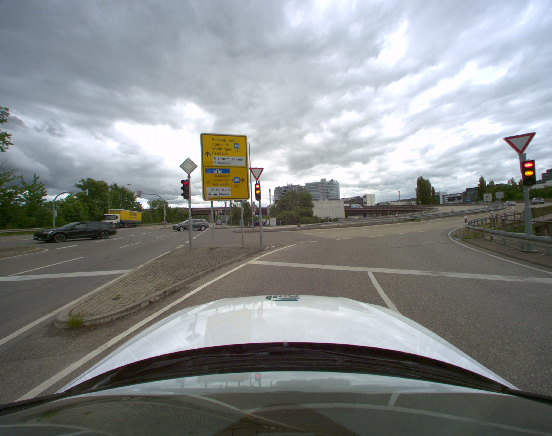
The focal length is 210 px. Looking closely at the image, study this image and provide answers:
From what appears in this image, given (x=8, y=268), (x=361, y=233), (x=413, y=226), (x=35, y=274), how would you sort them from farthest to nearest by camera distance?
(x=413, y=226)
(x=361, y=233)
(x=8, y=268)
(x=35, y=274)

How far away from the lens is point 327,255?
809 centimetres

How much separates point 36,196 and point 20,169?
16.8ft

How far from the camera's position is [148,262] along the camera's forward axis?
7456mm

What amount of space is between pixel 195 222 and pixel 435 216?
38346 millimetres

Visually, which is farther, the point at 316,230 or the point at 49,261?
the point at 316,230

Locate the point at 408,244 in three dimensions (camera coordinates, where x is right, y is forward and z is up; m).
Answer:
(6.61, 10.65, -1.41)

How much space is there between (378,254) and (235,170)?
746cm

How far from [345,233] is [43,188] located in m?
43.6

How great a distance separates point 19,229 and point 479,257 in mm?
44057

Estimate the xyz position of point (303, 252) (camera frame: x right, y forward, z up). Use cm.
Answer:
(102, 897, -153)

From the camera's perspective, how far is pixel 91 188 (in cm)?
4102

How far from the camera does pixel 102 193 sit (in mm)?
44469

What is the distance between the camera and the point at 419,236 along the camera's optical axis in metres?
14.3

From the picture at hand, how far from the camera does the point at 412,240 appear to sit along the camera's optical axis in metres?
12.3

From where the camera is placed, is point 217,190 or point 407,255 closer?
point 407,255

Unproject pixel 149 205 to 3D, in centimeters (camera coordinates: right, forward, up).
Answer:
(-4949, 7861, 431)

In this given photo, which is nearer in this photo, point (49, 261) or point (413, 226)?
point (49, 261)

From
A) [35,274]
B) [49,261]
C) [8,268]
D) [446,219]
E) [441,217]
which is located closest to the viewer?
[35,274]

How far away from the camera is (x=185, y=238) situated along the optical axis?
17696mm

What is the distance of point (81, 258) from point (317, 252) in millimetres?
9628

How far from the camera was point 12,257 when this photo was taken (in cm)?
895

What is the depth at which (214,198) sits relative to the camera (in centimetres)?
1000
